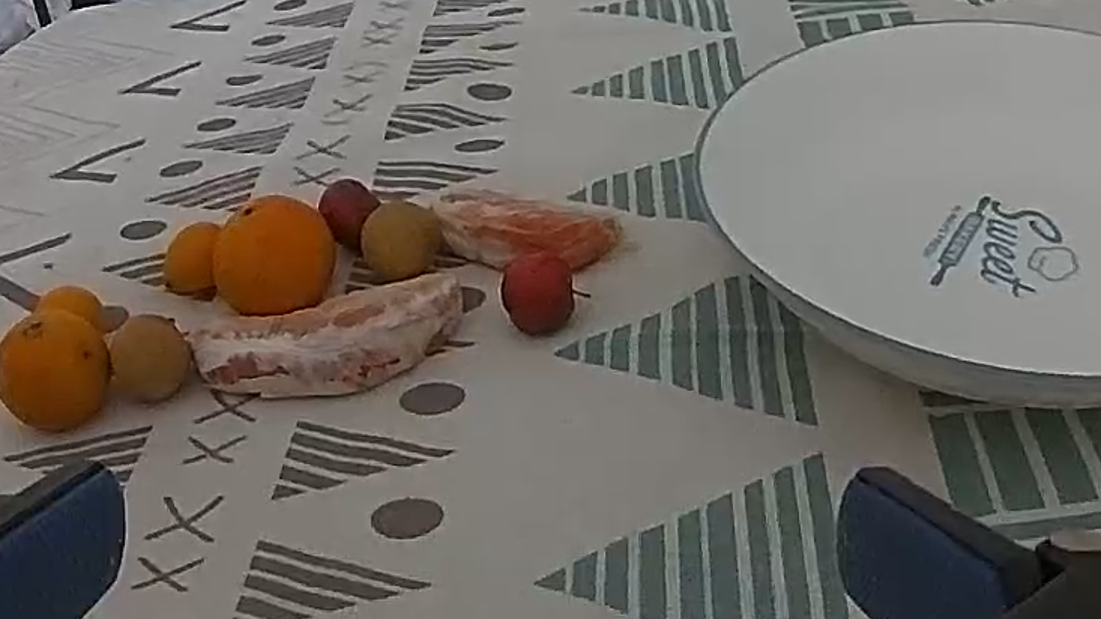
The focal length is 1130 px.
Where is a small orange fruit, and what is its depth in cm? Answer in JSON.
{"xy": [278, 245], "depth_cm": 35.1}
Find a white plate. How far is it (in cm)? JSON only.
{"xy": [996, 211], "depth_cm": 34.5}
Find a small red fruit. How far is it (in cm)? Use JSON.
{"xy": [536, 286], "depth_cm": 33.0}
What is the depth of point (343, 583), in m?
0.263
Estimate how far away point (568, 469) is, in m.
0.287
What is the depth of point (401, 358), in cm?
32.6
